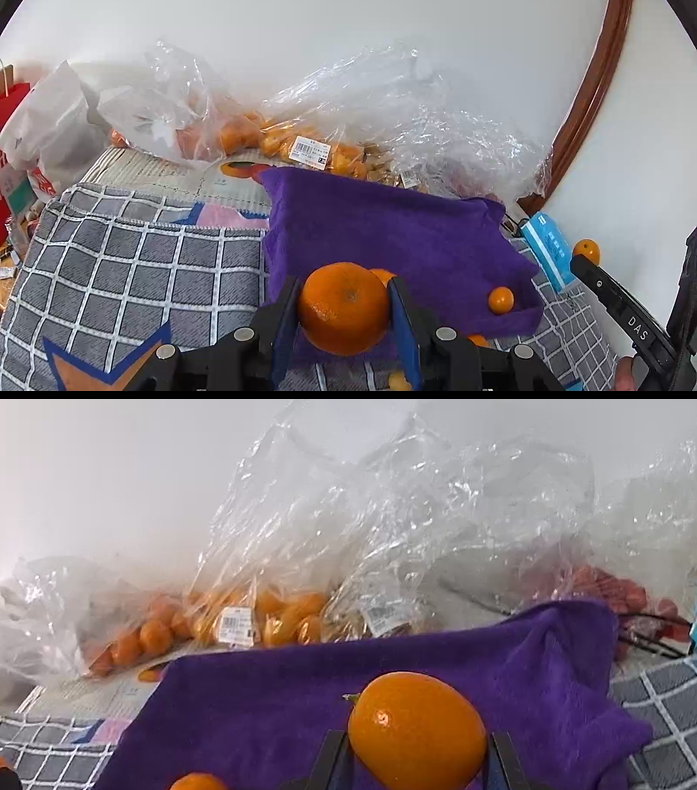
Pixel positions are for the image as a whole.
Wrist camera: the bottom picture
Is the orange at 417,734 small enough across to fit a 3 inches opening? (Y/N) Y.
